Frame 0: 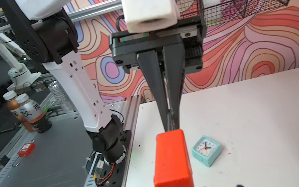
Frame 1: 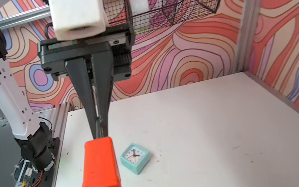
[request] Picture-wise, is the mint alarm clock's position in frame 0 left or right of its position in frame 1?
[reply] right
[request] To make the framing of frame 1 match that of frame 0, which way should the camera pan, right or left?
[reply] left
